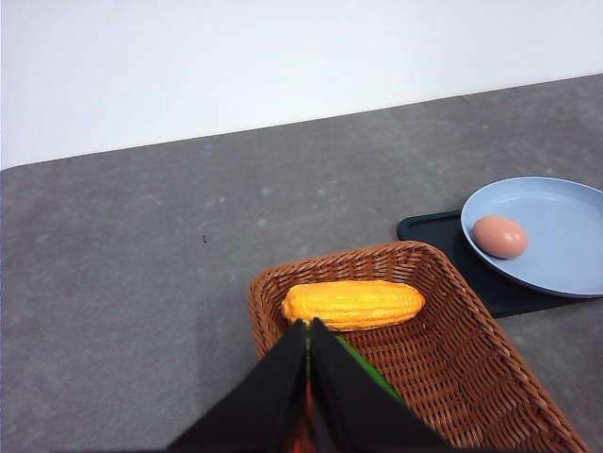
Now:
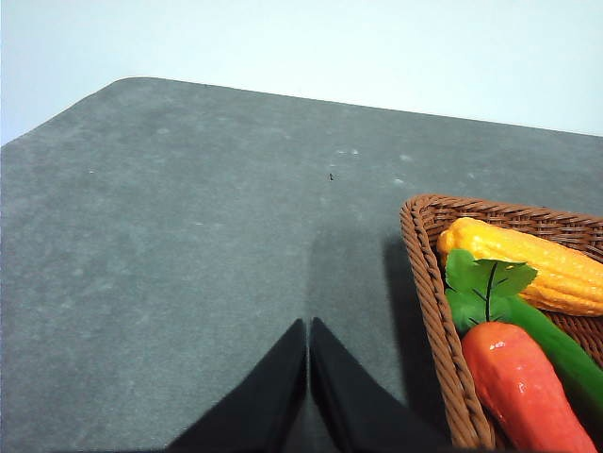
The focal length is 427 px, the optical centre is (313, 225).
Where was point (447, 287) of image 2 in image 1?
hidden
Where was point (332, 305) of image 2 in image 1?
[219, 380]
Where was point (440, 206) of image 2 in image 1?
[279, 276]
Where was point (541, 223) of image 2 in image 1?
[355, 262]
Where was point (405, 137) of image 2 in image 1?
[265, 163]
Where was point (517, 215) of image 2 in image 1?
[336, 263]
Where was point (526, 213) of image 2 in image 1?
[343, 259]
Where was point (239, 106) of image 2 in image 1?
[107, 176]
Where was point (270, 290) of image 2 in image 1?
[170, 384]
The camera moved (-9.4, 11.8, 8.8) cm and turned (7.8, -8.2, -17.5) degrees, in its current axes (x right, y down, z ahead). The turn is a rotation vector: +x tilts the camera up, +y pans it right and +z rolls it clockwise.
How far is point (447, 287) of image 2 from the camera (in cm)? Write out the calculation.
Same point in image 1: hidden, so can't triangulate
Depth: about 26.0 cm
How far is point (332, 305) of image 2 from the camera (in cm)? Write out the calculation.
Same point in image 1: (219, 380)
Lens distortion: small
Corrected for the turn = (219, 380) rotated by (-7.8, 8.2, 17.5) degrees = (225, 415)
Disparity in y = 415 - 305 = 110 px
Pixels from centre = 415 - 225 = 190 px
Depth = (focal length * move down - pixels from centre * move ahead) / disparity = (427 * 11.8 - 190 * 8.8) / 110 = (5038.6 - 1672) / 110 = 3366.6 / 110 = 30.6 cm
